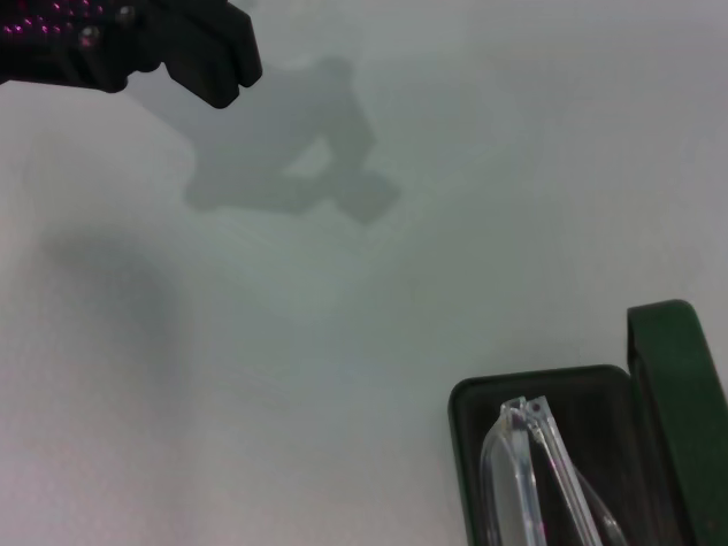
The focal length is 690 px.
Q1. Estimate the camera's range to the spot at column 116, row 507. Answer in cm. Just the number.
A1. 25.0

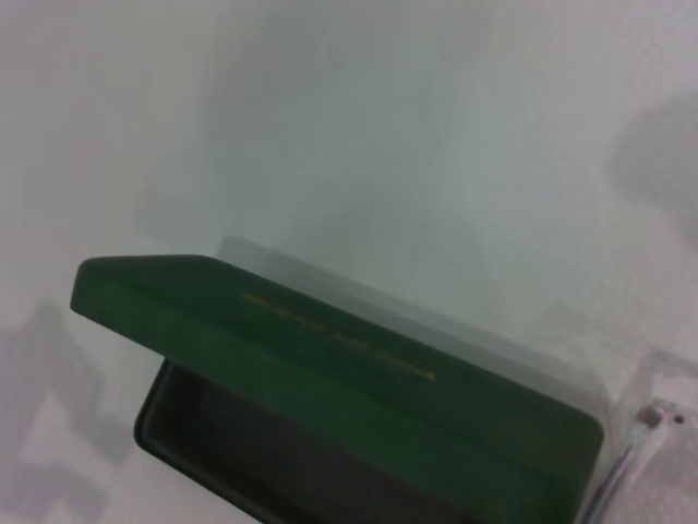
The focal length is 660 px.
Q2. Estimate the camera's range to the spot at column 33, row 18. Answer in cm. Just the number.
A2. 37.9

